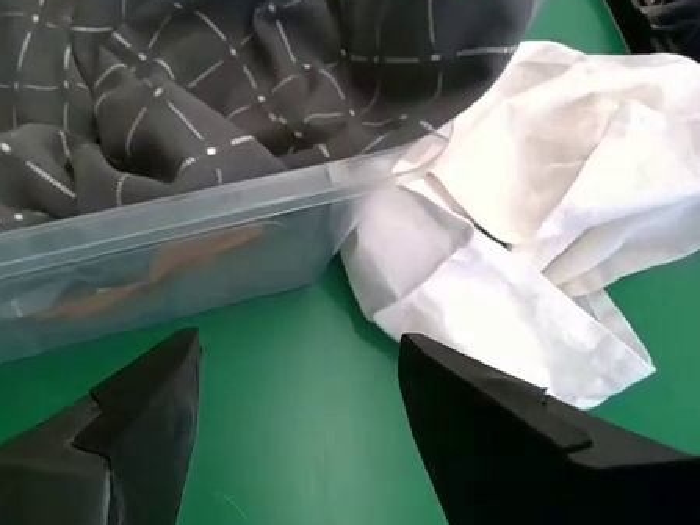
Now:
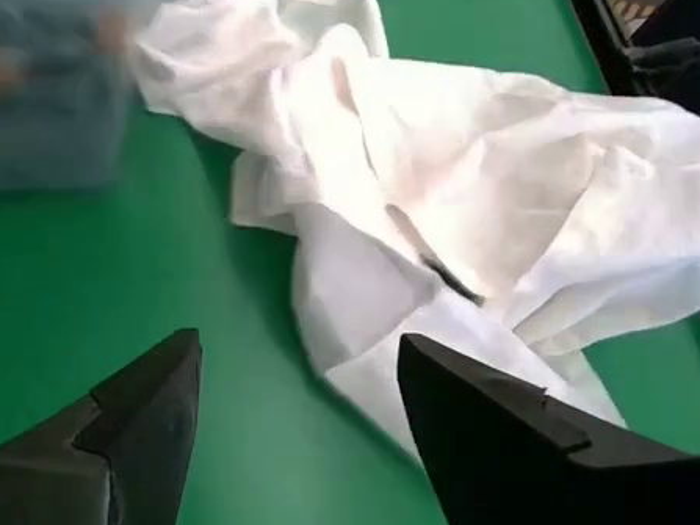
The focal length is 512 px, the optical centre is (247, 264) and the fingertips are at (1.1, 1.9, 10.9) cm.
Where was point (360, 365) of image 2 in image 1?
[404, 306]
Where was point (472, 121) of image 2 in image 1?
[495, 89]
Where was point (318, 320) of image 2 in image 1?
[365, 268]
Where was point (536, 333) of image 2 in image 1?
[563, 274]
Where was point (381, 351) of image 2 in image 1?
[420, 296]
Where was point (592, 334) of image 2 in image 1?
[615, 272]
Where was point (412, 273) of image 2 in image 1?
[449, 222]
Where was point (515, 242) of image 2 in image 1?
[537, 192]
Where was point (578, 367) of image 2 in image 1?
[603, 305]
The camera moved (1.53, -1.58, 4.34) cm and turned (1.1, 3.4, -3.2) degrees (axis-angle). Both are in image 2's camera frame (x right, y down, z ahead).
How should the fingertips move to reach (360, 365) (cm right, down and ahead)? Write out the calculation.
Same point in image 1: (404, 306)
Lens distortion: small
Corrected for the turn = (404, 306) rotated by (-1.1, -3.4, 3.2) degrees = (369, 323)
Shift in y = 323 − 365 = -42 px
Pixels from centre = 323 − 264 = 59 px
Depth = (focal length × move down − pixels from centre × move ahead) / shift = (512 × (-1.58) − 59 × 4.34) / (-42) = (-808.96 − 256.06) / (-42) = -1065.02 / (-42) = 25.4 cm
Right of the camera = (x − centre x) × depth / focal length = (360 − 247) × 25.4 / 512 = 5.6 cm
Down from the camera = (y − centre y) × depth / focal length = (365 − 264) × 25.4 / 512 = 5.0 cm
Offset = (right, down, depth) − fingertips = (5.6, 5.0, 25.4) − (1.1, 1.9, 10.9) = (4.5, 3.1, 14.5) cm
Between the fingers? no
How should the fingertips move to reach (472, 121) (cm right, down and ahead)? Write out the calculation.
Same point in image 1: (495, 89)
Lens distortion: small
Corrected for the turn = (495, 89) rotated by (-1.1, -3.4, 3.2) degrees = (466, 117)
Shift in x = 466 − 472 = -6 px, too small to triangulate
Depth by eye ≈ 30.8 cm
Right of the camera = (x − centre x) × depth / focal length = (472 − 247) × 30.8 / 512 = 13.5 cm
Down from the camera = (y − centre y) × depth / focal length = (121 − 264) × 30.8 / 512 = -8.6 cm
Offset = (right, down, depth) − fingertips = (13.5, -8.6, 30.8) − (1.1, 1.9, 10.9) = (12.4, -10.5, 19.9) cm
Between the fingers? no
